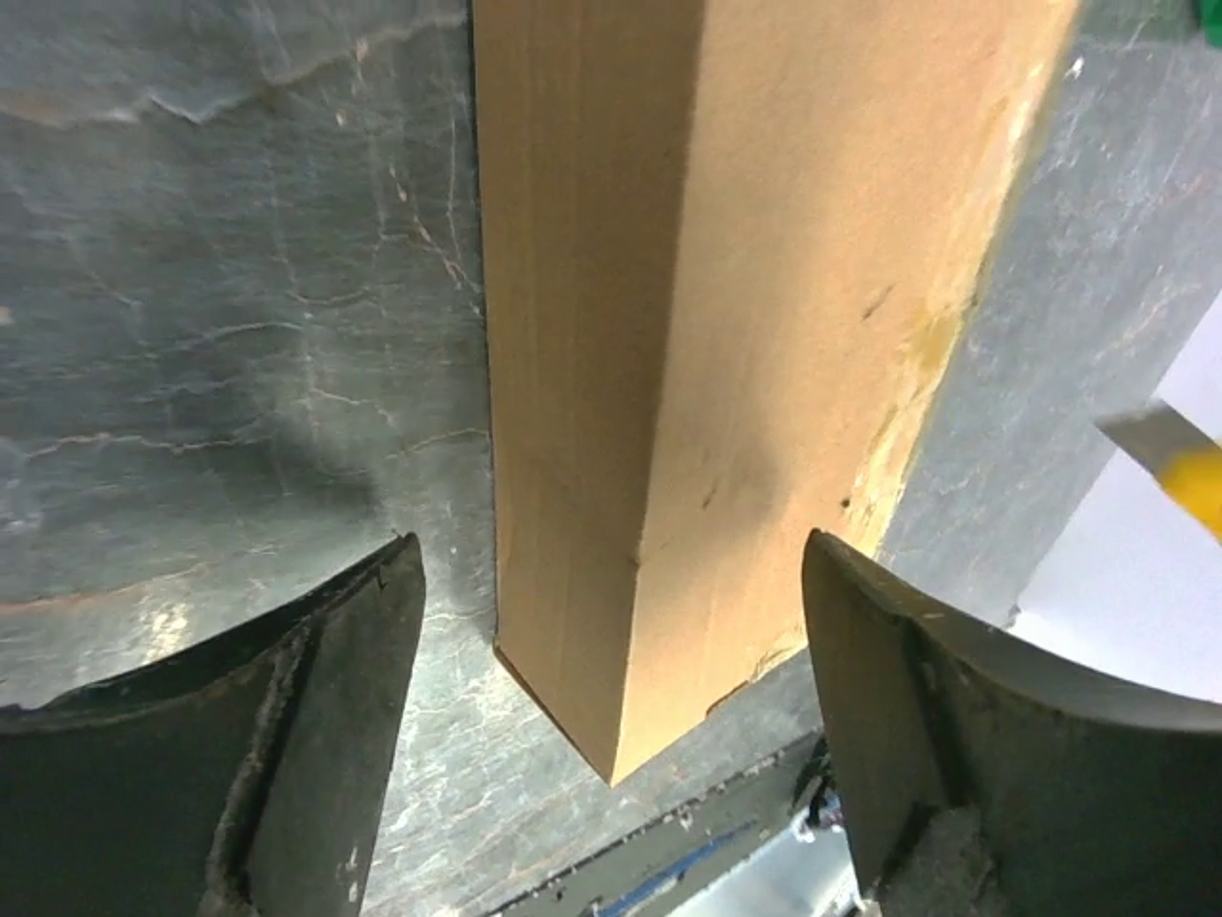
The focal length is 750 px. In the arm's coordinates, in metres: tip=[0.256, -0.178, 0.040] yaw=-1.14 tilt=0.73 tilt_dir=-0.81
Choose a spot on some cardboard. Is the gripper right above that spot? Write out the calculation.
Cardboard: pixel (745, 195)
Spot straight below the gripper: (611, 558)
Offset right in the image ~ 0.010 m
Offset up in the image ~ 0.074 m
Image right, in the arm's axes = (cos(yaw), sin(yaw)) = (cos(-1.14), sin(-1.14)) = (0.418, -0.909)
Image up, in the arm's axes = (-sin(yaw), cos(yaw)) = (0.909, 0.418)
Move = offset right * image right + offset up * image up = 0.010 * (0.418, -0.909) + 0.074 * (0.909, 0.418) = (0.071, 0.022) m
Goal = tip + move = (0.256, -0.178) + (0.071, 0.022) = (0.327, -0.156) m
Length of the move = sqrt(0.071**2 + 0.022**2) = 0.074 m
Lined up (within 0.02 m)? 0.074 >= 0.02, so no
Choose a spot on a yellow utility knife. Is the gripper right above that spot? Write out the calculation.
Yellow utility knife: pixel (1159, 438)
Spot straight below the gripper: (611, 558)
Offset right in the image ~ 0.156 m
Offset up in the image ~ -0.015 m (as if seen from straight overhead; perspective puts the point's pixel above the landing spot)
Image right, in the arm's axes = (cos(yaw), sin(yaw)) = (cos(-1.14), sin(-1.14)) = (0.418, -0.909)
Image up, in the arm's axes = (-sin(yaw), cos(yaw)) = (0.909, 0.418)
Move = offset right * image right + offset up * image up = 0.156 * (0.418, -0.909) + (-0.015) * (0.909, 0.418) = (0.052, -0.148) m
Goal = tip + move = (0.256, -0.178) + (0.052, -0.148) = (0.308, -0.326) m
Length of the move = sqrt(0.052**2 + (-0.148)**2) = 0.157 m
Lined up (within 0.02 m)? 0.157 >= 0.02, so no
